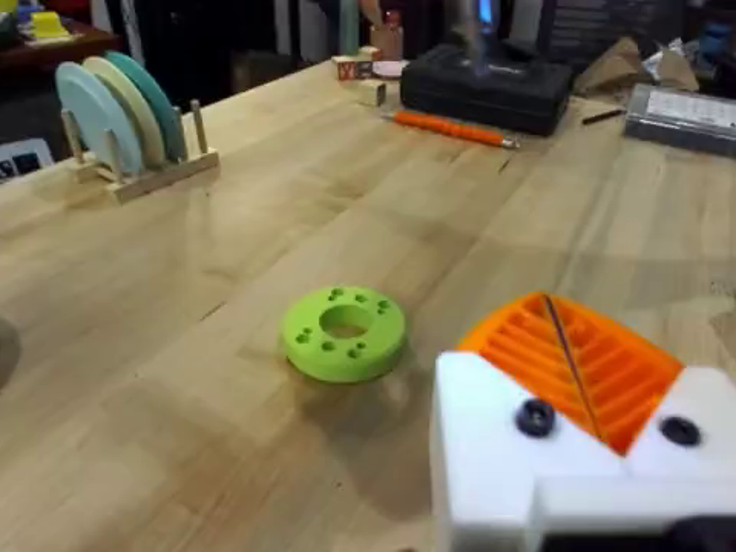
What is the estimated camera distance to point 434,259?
1.671 ft

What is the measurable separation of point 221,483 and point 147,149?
0.375 meters

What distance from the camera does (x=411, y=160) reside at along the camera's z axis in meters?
0.688

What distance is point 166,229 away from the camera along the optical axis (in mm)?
540

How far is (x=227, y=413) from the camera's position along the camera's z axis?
0.361 meters

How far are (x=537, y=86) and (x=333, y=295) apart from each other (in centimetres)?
51.0

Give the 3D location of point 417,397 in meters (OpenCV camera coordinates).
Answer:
(0.034, 0.082, 0.373)

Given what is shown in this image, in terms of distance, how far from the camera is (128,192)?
582 mm

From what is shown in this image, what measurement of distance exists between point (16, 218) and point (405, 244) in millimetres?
364

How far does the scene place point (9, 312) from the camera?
1.441 ft

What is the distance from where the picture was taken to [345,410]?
364 millimetres

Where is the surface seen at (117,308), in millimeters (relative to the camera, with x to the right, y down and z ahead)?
(-191, 25, 444)

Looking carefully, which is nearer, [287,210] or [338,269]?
[338,269]

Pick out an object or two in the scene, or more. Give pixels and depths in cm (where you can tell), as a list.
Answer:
- dark screw [535,414]
- thin orange driver [454,126]: 75.4 cm
- white holder [542,459]
- disc rack [120,124]: 54.6 cm
- black case [486,85]

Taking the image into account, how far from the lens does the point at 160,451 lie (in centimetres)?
33.7

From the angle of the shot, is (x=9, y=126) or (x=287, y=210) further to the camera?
(x=9, y=126)

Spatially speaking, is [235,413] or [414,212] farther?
[414,212]

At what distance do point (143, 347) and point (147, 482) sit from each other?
115 millimetres
